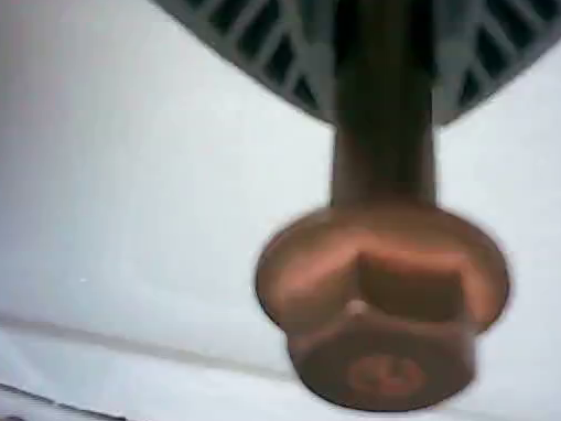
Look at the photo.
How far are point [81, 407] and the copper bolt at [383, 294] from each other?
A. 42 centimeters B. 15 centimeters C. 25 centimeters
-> C
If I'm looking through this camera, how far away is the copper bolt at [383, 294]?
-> 6 centimeters.
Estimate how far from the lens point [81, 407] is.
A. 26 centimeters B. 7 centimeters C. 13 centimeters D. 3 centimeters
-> A
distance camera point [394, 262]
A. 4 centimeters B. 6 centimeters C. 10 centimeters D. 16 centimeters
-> B
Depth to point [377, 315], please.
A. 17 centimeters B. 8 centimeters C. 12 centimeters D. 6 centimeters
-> D
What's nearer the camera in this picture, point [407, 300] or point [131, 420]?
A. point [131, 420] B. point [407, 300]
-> B
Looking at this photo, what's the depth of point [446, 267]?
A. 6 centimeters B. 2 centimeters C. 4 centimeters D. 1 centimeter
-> A
